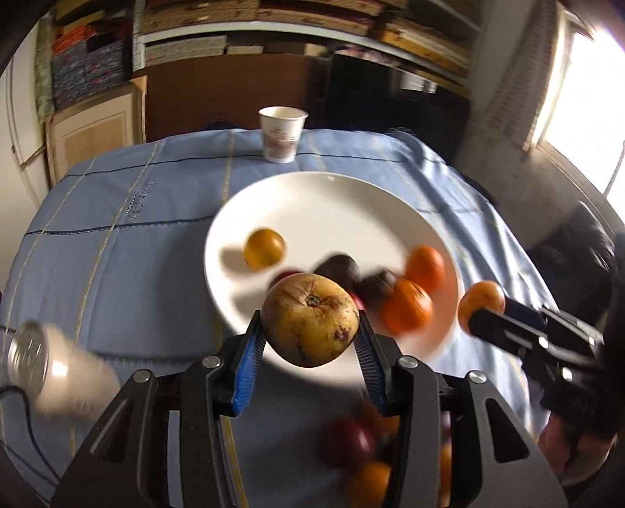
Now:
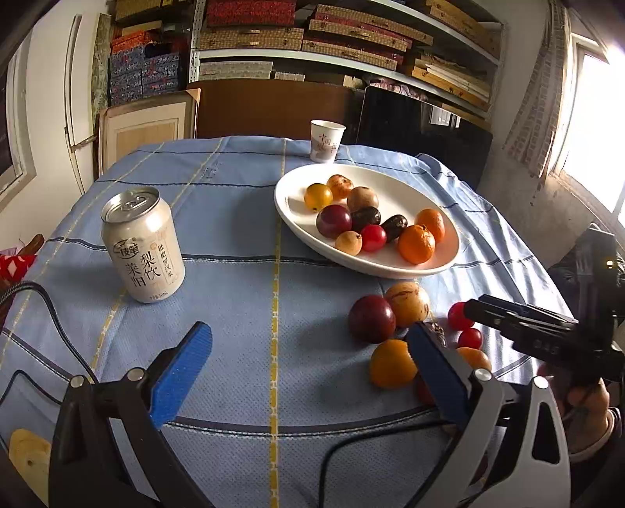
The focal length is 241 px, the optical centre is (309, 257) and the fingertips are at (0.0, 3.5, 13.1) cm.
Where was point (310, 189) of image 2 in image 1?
[252, 241]
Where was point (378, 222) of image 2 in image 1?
[353, 280]
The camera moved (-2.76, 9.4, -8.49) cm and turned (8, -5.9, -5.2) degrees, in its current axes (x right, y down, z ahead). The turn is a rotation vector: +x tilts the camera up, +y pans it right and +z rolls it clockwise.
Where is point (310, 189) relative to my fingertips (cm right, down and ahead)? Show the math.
In image 1: (252, 241)
Lens distortion: small
With the camera's turn undone = (252, 241) rotated by (-8, 5.9, 5.2) degrees = (278, 271)
Parallax in y = 271 - 189 = 82 px
Pixels from centre = 271 - 257 = 14 px
Depth = (focal length * move down - pixels from centre * move ahead) / parallax = (241 * 9.4 - 14 * (-8.49)) / 82 = (2265.4 - (-118.86)) / 82 = 2384.26 / 82 = 29.1 cm
Right of the camera ~ 0.1 cm
Down from the camera ~ -8.5 cm
From the fingertips = (right, down, depth) - fingertips = (0.1, -8.5, 29.1) - (0.0, 3.5, 13.1) = (0.1, -12.0, 16.0) cm
Between the fingers? no
